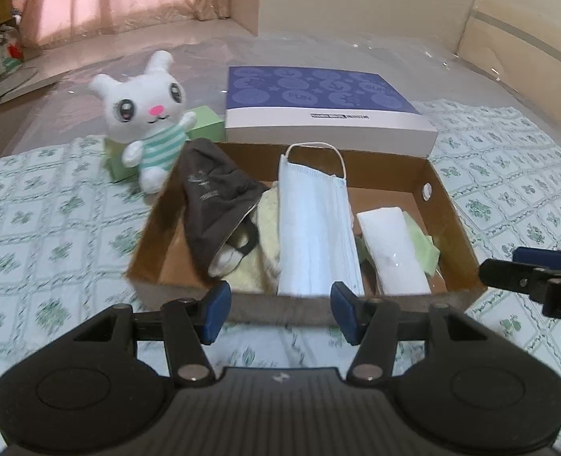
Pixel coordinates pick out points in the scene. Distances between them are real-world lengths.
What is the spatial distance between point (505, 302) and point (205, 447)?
0.397m

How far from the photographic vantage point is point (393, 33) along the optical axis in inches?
45.53

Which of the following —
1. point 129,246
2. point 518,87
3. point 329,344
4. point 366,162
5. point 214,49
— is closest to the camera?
point 329,344

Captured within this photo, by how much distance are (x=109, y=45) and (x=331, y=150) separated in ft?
4.513

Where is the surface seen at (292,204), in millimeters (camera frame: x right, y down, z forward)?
(12, -24, 308)

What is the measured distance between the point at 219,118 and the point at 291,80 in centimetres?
18.3

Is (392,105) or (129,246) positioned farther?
(392,105)

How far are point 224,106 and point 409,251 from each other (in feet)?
1.470

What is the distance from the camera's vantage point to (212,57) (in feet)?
2.570

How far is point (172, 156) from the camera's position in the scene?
0.365 metres

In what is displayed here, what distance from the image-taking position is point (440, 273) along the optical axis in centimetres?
31.7

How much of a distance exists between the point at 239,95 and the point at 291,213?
0.277 m

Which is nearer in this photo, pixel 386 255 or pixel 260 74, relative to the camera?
pixel 386 255

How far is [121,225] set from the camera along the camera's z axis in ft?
1.110

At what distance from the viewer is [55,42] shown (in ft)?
3.799

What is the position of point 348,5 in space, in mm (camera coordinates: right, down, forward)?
(301, -973, 1012)

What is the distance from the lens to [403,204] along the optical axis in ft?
1.315

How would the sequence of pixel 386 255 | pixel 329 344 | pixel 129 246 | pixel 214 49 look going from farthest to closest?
1. pixel 214 49
2. pixel 129 246
3. pixel 386 255
4. pixel 329 344

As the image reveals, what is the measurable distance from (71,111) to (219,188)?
0.548m

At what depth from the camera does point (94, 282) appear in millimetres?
277

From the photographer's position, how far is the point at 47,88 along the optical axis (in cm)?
82.7

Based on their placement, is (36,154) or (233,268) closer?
(233,268)

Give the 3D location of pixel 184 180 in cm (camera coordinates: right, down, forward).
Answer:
(-9.6, -4.7, 28.5)
